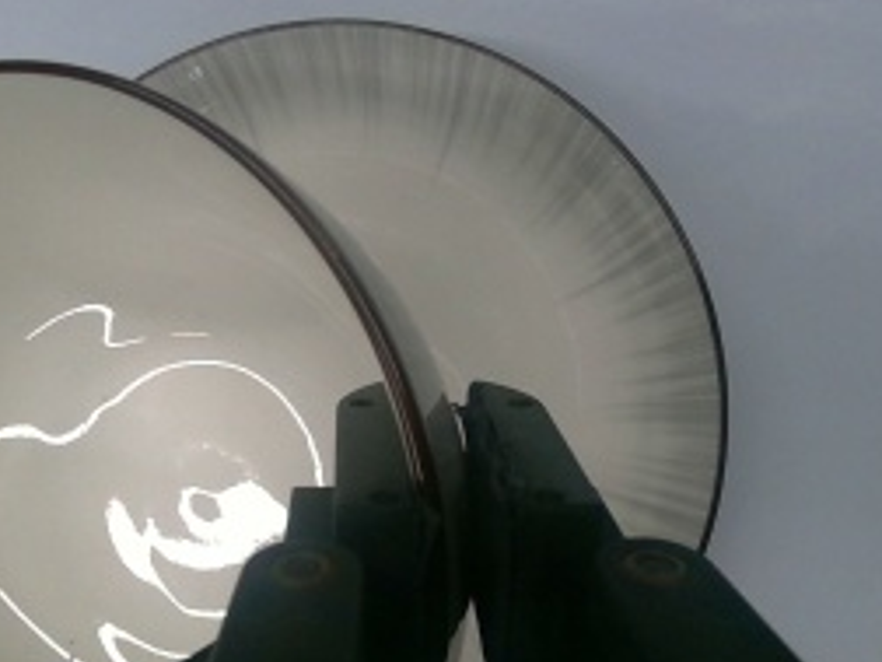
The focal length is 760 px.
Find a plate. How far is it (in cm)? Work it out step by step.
Position in the image: (498, 201)
Edge pixels: (299, 26), (723, 460)
Span in pixels = √((723 - 299)² + (460 - 26)²) = 607 px
Physical span ≈ 14.3 cm
Distance = focal length · physical span / span in pixels = 760 · 14.3 / 607 = 17.9 cm
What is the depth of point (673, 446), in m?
0.18
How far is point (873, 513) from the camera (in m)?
0.18
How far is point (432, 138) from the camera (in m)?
0.18
